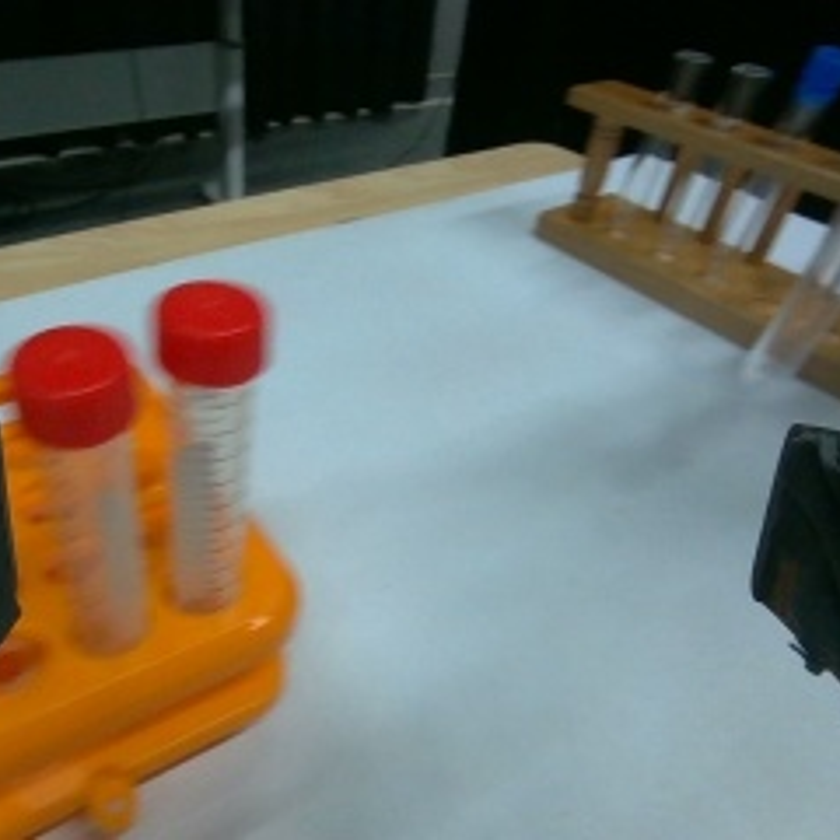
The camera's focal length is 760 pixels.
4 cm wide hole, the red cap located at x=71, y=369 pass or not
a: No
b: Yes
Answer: b: Yes
